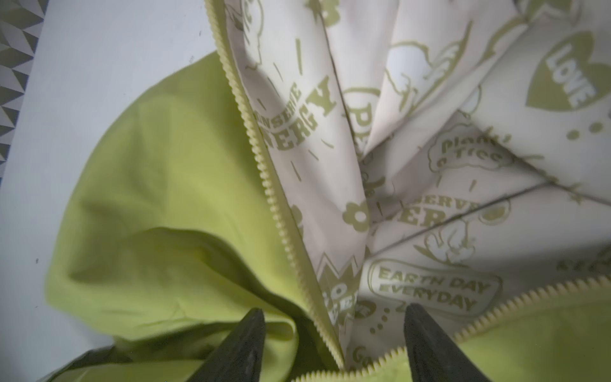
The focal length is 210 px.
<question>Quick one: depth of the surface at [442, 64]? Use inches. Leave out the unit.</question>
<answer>3.0</answer>
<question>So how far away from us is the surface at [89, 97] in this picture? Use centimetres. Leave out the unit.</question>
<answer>26.2</answer>
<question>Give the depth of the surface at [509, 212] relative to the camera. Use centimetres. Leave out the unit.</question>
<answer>10.6</answer>
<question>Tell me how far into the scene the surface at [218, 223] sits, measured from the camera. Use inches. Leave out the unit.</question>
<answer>4.8</answer>
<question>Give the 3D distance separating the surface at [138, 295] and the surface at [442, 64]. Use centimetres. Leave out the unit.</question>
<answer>17.3</answer>
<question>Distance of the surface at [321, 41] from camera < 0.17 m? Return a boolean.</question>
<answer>true</answer>
